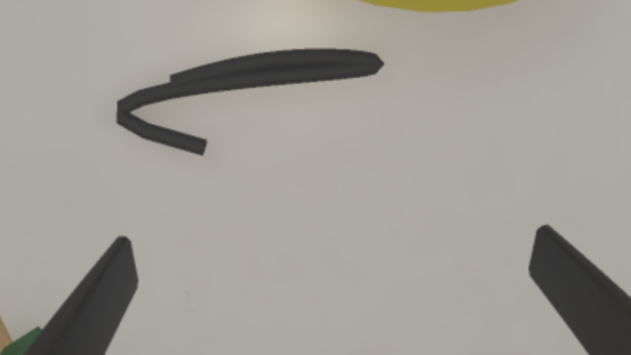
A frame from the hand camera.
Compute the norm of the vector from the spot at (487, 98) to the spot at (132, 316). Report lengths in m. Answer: That's roughly 0.197m.
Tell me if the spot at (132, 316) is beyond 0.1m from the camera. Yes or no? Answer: yes
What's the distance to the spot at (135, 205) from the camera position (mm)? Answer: Depth: 198mm.
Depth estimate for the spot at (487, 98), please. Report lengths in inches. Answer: Approximately 7.2in.
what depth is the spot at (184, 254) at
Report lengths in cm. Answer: That's 20.8cm.
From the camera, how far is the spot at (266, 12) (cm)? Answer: Depth: 16.8cm.
